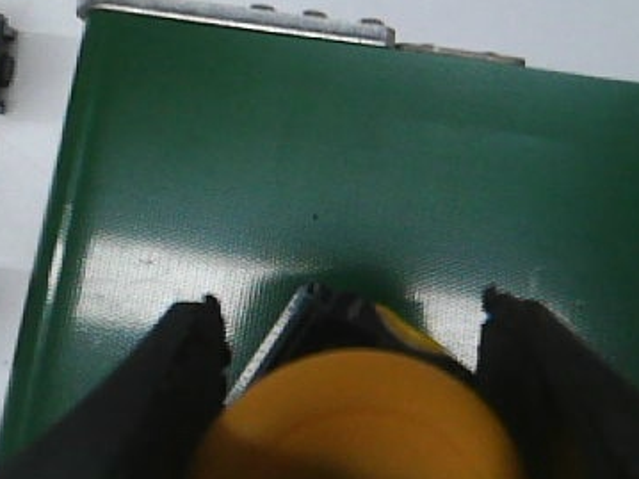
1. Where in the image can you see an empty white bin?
The camera can't see the empty white bin from here.
2. Is the spot at <476, 301> nearer the camera than the spot at <77, 444>, or is it the reverse?
The spot at <77, 444>.
3. Are the camera and the green belt near <581, 237> more than 20 in apart? Reply YES or NO.
NO.
